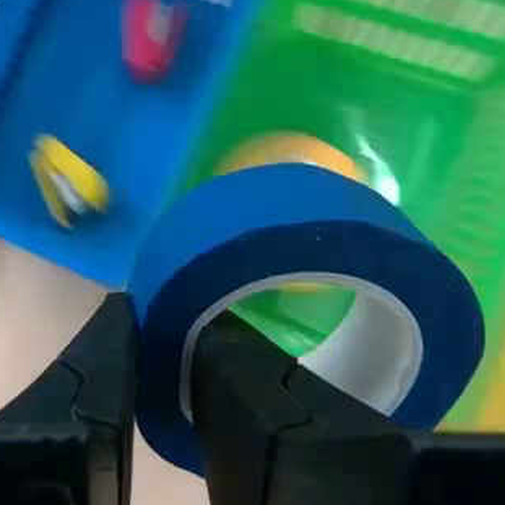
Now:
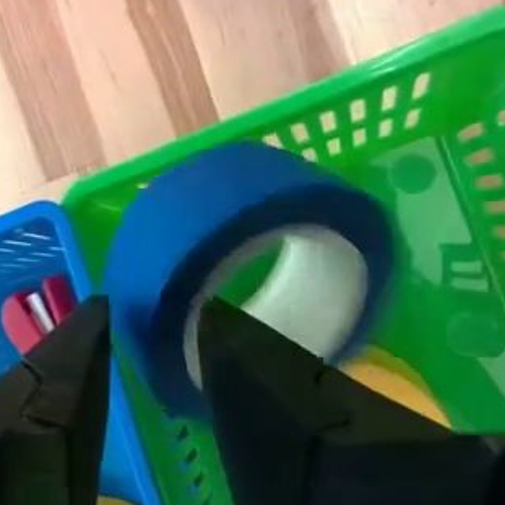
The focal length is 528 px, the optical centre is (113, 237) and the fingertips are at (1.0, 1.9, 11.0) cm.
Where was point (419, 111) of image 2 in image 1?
[488, 61]
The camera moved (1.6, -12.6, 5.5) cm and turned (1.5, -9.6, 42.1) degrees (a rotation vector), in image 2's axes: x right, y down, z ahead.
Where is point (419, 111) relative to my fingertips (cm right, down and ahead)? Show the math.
Match in image 1: (488, 61)
Lens distortion: small
With the camera's turn undone = (488, 61) rotated by (-1.5, 9.6, -42.1) degrees = (378, -202)
Shift in y = -202 - 111 = -313 px
Pixels from centre = -202 - 237 = -439 px
Depth = (focal length × move down - pixels from centre × move ahead) / shift = (528 × (-12.6) - (-439) × 5.5) / (-313) = (-6652.8 - (-2414.5)) / (-313) = -4238.3 / (-313) = 13.5 cm
Right of the camera = (x - centre x) × depth / focal length = (419 - 113) × 13.5 / 528 = 7.8 cm
Down from the camera = (y - centre y) × depth / focal length = (111 - 237) × 13.5 / 528 = -3.2 cm
Offset = (right, down, depth) - fingertips = (7.8, -3.2, 13.5) - (1.0, 1.9, 11.0) = (6.8, -5.1, 2.5) cm
Would the fingertips close on that exact spot? no
